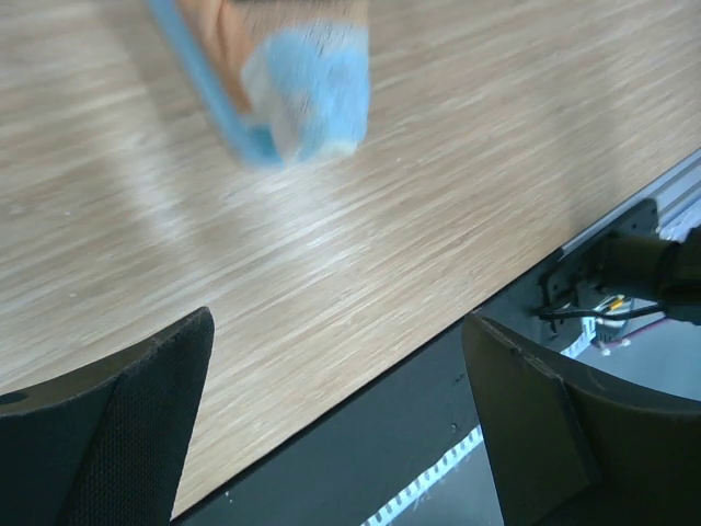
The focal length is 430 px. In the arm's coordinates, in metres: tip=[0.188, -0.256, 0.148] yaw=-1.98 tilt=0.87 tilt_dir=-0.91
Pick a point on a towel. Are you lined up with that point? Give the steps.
Towel: at (288, 59)
Where the gripper would land, going straight down: (235, 267)
Error right in the picture ≈ 0.002 m
Error up in the picture ≈ 0.099 m
Picture right, in the arm's axes = (cos(yaw), sin(yaw)) = (cos(-1.98), sin(-1.98)) = (-0.398, -0.917)
Picture up, in the arm's axes = (-sin(yaw), cos(yaw)) = (0.917, -0.398)
Move = error right × picture right + error up × picture up = 0.002 × (-0.398, -0.917) + 0.099 × (0.917, -0.398) = (0.090, -0.041) m
Target = tip + move = (0.188, -0.256) + (0.090, -0.041) = (0.278, -0.297) m
Length of the move = √(0.090² + (-0.041)²) = 0.099 m
Lined up (within 0.02 m)? 0.099 ≥ 0.02, so no
